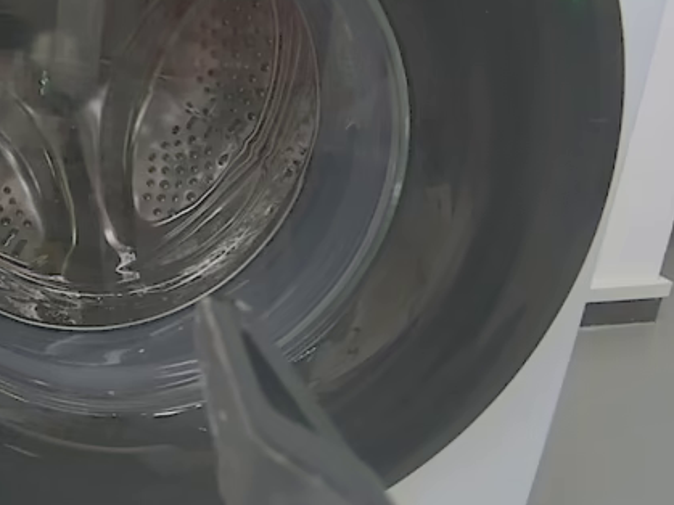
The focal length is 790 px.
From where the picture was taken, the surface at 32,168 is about 455 mm away.
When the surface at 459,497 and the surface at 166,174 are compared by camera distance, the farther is the surface at 459,497.
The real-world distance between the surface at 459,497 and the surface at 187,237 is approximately 279 mm.
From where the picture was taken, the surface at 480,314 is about 495 mm away.
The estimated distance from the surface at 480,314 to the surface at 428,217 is 63 mm.
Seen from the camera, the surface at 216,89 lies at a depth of 479 mm.
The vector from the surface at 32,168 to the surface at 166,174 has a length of 85 mm.
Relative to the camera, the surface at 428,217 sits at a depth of 479 mm.
